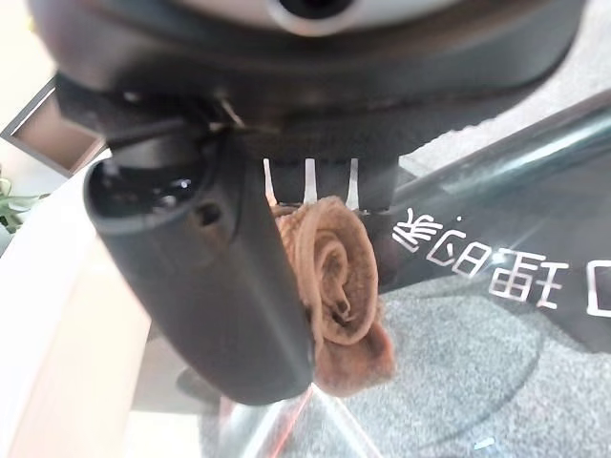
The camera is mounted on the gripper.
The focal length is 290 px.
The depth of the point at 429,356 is 0.434 m.
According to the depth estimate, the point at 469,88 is 0.051 m from the camera.
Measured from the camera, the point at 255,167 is 0.063 m away.
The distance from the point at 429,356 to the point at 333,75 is 0.475 m.
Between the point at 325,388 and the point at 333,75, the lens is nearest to the point at 333,75.
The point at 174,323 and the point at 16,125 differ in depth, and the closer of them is the point at 174,323.
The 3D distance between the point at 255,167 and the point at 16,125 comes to 1.503 m.
